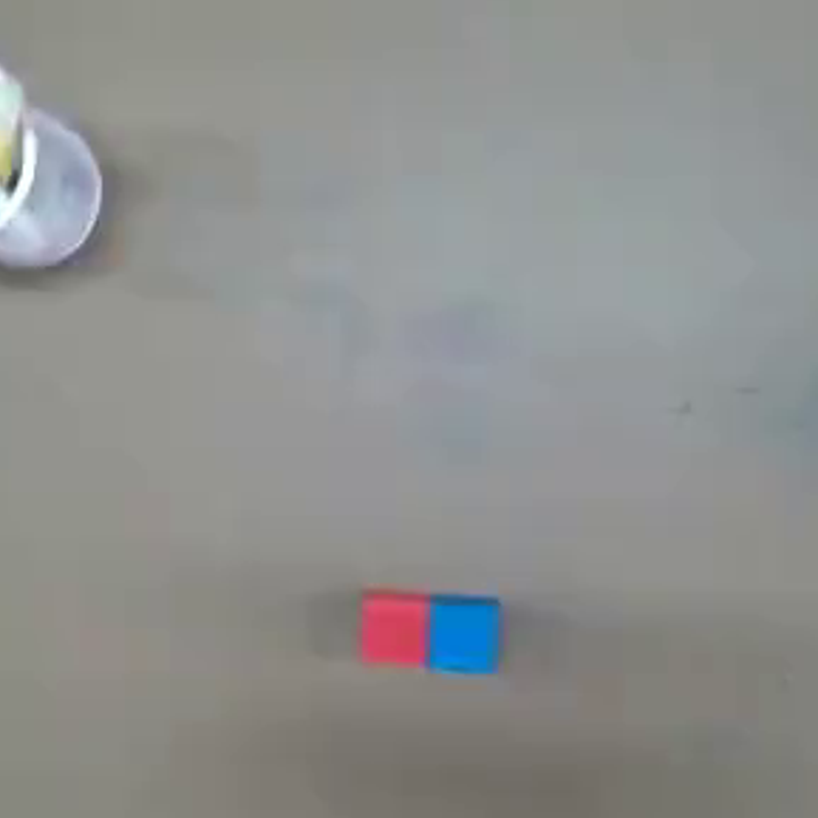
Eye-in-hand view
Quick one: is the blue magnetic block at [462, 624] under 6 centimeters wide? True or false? True.
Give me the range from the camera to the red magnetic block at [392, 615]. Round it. Its depth is about 58 centimeters.
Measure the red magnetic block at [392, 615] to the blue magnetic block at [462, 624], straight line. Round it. It's about 4 centimeters.
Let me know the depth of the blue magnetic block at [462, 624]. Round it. 58 centimeters.
